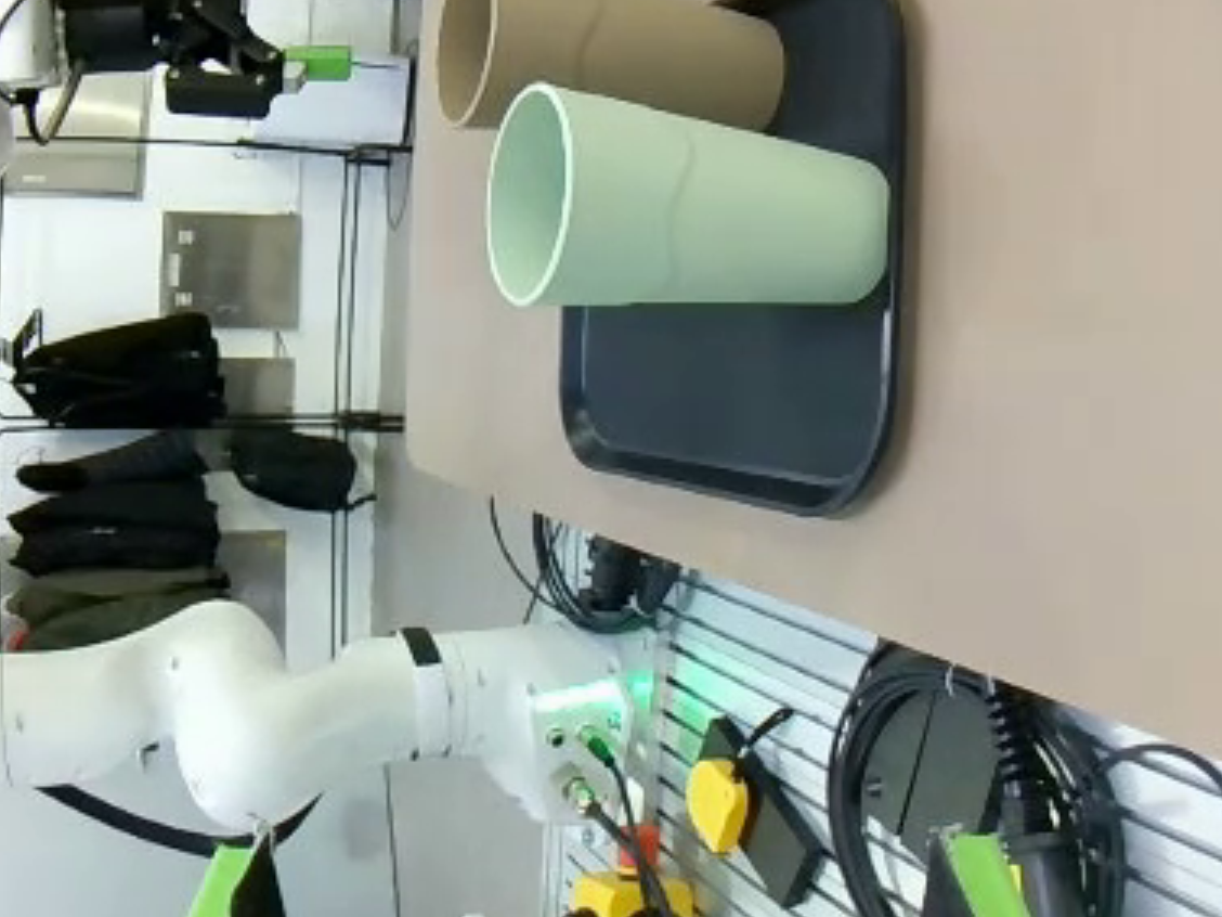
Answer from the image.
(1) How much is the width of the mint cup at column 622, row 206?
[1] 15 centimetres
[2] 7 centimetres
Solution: [2] 7 centimetres
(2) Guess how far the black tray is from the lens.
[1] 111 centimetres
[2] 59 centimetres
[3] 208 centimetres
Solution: [2] 59 centimetres
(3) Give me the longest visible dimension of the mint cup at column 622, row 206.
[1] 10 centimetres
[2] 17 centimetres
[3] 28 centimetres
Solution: [2] 17 centimetres
